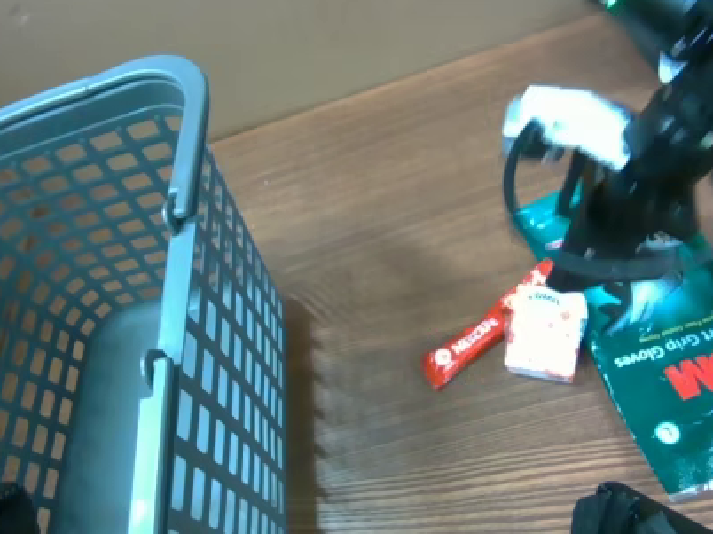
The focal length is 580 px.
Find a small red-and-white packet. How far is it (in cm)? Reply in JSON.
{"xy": [548, 316], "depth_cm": 47.8}
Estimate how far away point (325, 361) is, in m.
0.57
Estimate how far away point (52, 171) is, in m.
0.49
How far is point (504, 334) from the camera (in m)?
0.52
